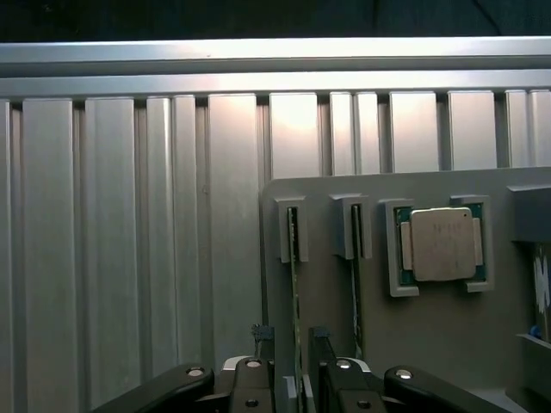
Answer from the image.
How far should the jaws open to grab the square silver processor in centimeters? 3.8
